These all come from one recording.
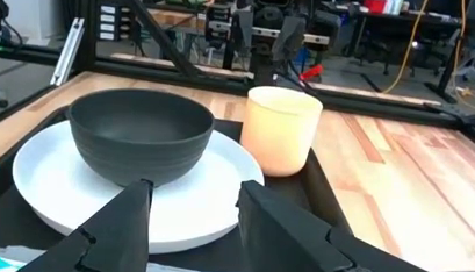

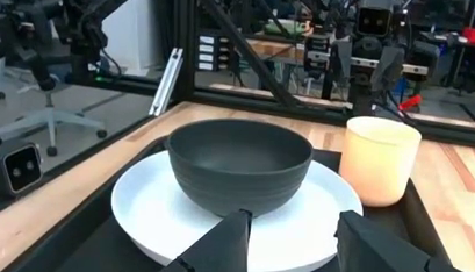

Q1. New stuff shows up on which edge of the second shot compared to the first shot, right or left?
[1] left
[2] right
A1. [1]

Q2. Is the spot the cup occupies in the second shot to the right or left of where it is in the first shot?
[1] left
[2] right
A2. [2]

